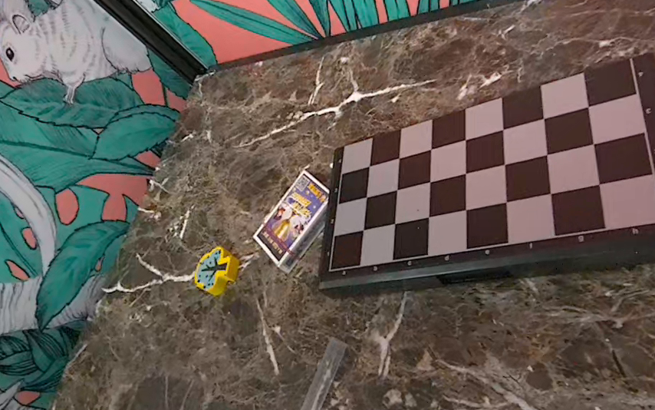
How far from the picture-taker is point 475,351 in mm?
387

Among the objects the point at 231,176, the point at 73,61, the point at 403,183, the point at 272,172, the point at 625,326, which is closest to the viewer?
the point at 625,326

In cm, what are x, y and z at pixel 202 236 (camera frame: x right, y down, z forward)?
(-15.5, 3.6, 64.3)

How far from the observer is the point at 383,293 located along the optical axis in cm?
45.4

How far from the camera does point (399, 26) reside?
60.9 cm

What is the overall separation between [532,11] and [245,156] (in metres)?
0.366

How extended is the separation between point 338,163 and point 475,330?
8.01 inches

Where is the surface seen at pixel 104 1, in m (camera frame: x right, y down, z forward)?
(-0.330, -0.282, 0.755)

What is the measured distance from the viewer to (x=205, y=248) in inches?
24.78

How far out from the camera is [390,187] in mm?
463

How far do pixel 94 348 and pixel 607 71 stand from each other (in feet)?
2.111

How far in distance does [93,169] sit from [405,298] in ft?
1.767

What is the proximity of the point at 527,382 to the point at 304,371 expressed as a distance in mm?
195

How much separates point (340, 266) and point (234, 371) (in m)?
0.158

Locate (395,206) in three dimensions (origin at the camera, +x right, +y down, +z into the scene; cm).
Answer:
(5.9, 0.1, 45.1)

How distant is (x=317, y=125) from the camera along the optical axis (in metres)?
0.607

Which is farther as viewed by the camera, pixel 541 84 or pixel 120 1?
pixel 120 1

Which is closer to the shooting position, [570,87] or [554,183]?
[554,183]

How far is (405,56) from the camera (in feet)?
1.859

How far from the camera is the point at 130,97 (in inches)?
31.73

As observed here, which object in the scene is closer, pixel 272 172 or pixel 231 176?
pixel 272 172

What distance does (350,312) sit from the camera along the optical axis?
0.467 m

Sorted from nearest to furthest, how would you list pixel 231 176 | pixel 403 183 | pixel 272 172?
pixel 403 183 → pixel 272 172 → pixel 231 176
